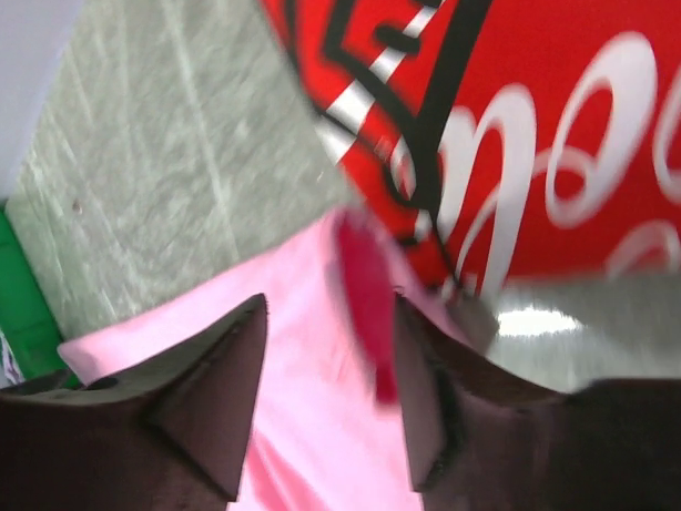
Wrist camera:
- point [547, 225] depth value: 11.0 centimeters
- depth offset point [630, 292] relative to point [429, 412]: 4.2 centimeters
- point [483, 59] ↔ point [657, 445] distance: 9.6 centimeters
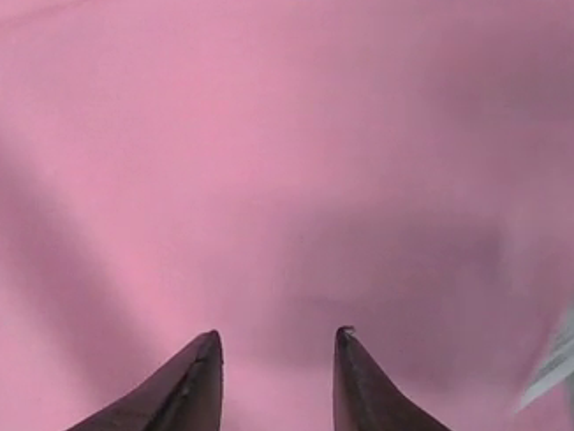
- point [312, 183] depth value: 17.9 centimeters
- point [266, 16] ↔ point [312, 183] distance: 4.2 centimeters
